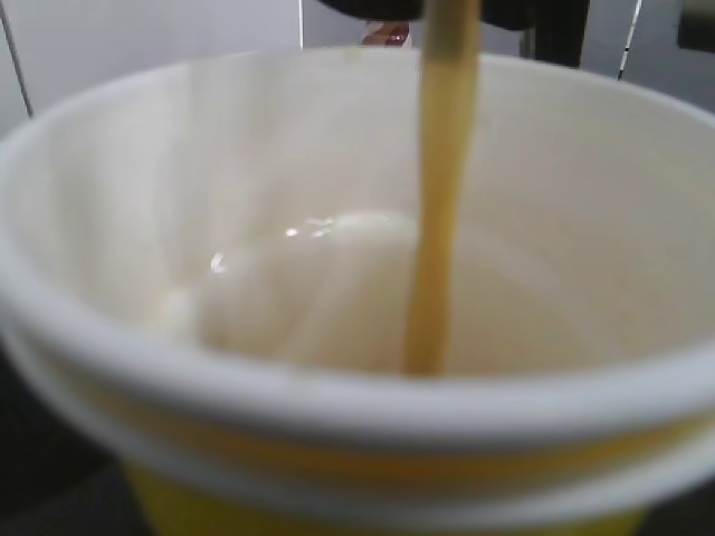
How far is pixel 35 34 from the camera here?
400 mm
